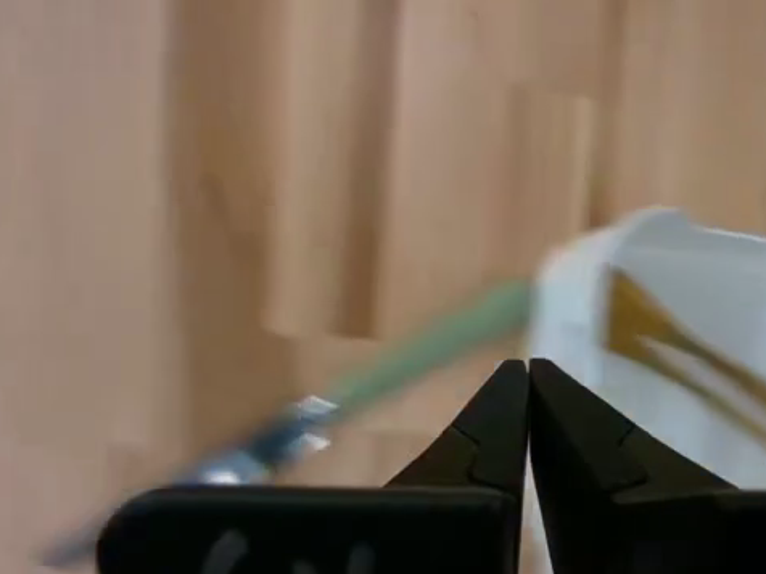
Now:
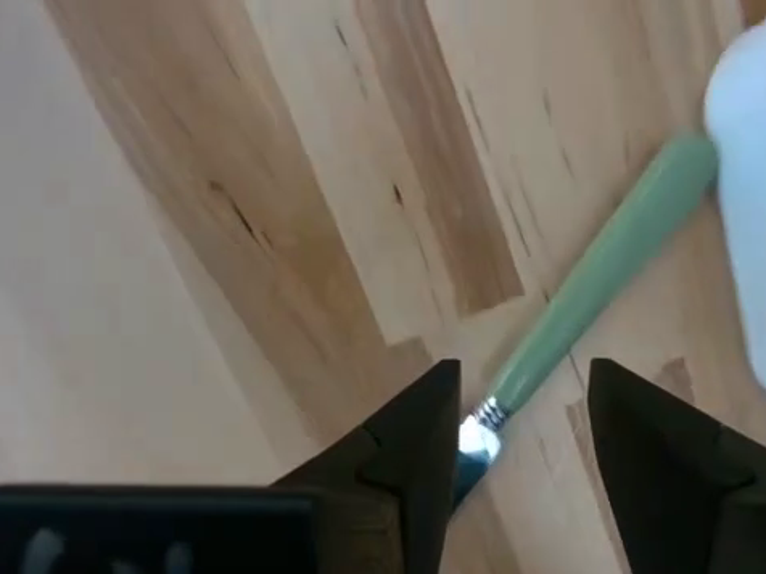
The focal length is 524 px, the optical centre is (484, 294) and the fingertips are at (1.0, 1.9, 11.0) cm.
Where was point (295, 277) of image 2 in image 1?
[234, 258]
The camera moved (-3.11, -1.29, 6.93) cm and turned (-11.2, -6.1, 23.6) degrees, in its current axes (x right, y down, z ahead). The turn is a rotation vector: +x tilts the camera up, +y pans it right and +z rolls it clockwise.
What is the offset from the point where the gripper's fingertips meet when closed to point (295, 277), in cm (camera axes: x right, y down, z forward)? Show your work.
Same point in image 1: (234, 258)
Lens distortion: small
Corrected for the turn = (234, 258) rotated by (11.2, 6.1, -23.6) degrees = (281, 250)
Shift in y = 250 - 277 = -27 px
Pixels from centre = 250 - 294 = -44 px
Depth = (focal length * move down - pixels from centre * move ahead) / shift = (524 * (-1.29) - (-44) * 6.93) / (-27) = (-675.96 - (-304.92)) / (-27) = -371.04 / (-27) = 13.7 cm
Right of the camera = (x - centre x) * depth / focal length = (295 - 484) * 13.7 / 524 = -4.9 cm
Down from the camera = (y - centre y) * depth / focal length = (277 - 294) * 13.7 / 524 = -0.4 cm
From the fingertips = (right, down, depth) - fingertips = (-4.9, -0.4, 13.7) - (1.0, 1.9, 11.0) = (-5.9, -2.3, 2.7) cm
Between the fingers? no
